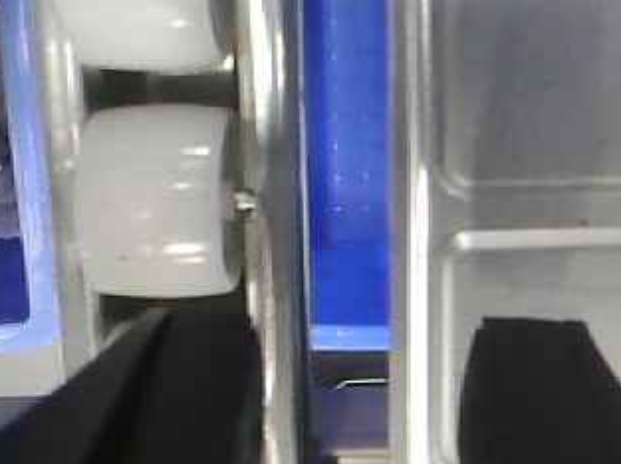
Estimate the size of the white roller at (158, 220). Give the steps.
Physical size ~ 3.0 cm
Edge pixels: (158, 106), (158, 296)
Size in pixels = 296 - 106 = 190 px
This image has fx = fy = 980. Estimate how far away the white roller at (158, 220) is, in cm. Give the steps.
Depth = focal length * physical size / size in pixels = 980 * 3.0 / 190 = 15.5 cm
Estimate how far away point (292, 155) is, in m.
0.161
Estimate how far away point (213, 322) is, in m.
0.112
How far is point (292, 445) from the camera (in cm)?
17.3
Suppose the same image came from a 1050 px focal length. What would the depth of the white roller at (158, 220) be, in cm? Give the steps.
Depth = focal length * physical size / size in pixels = 1050 * 3.0 / 190 = 16.6 cm
